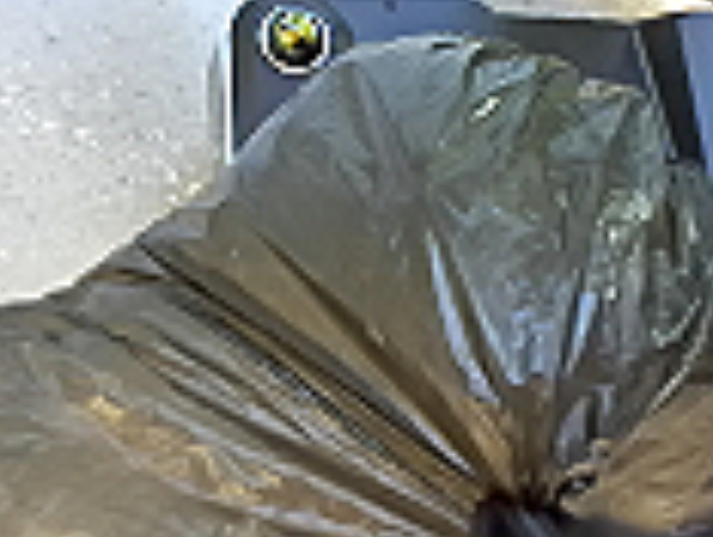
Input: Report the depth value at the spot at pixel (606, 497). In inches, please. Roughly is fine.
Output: approximately 5 inches
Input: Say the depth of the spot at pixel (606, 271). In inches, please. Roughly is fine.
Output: approximately 5 inches
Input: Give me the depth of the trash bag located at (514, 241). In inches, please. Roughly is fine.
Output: approximately 5 inches
